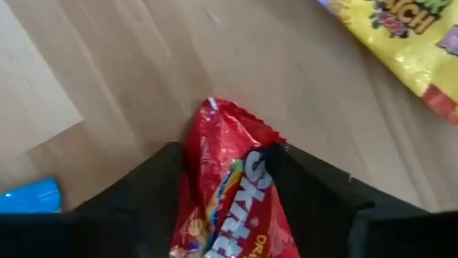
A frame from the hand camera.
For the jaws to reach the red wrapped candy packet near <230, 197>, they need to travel 0.1 inches left, 0.3 inches down and 0.7 inches back.
